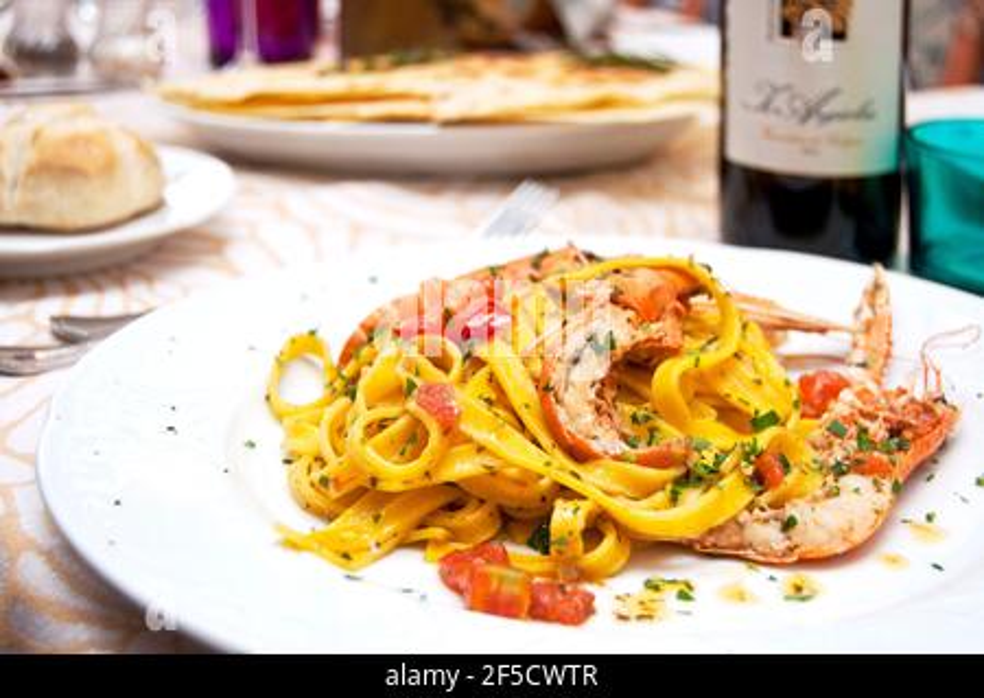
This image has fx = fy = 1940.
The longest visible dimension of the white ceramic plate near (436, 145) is 23.7 centimeters.
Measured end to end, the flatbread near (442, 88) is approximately 26.8 centimeters.
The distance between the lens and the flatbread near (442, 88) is 93.8 centimeters.
